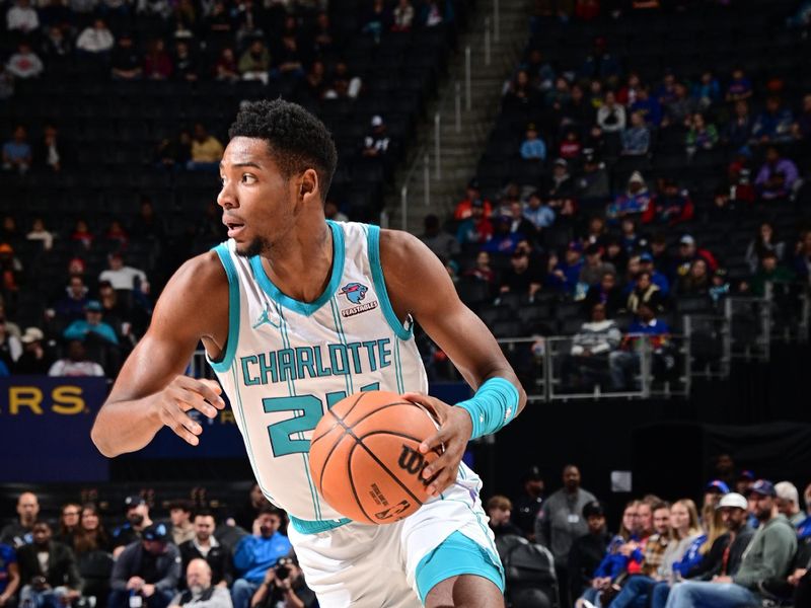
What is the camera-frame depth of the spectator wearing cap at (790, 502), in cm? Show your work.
Edges: (782, 481), (796, 529)
Actual size across the view ~ 42.2 cm
Apparent size = sqrt((796 - 782)**2 + (529 - 481)**2) = 50 px
Focal length ~ 1440 px
Depth = focal length * actual size / apparent size = 1440 * 42.2 / 50 = 1215.4 cm
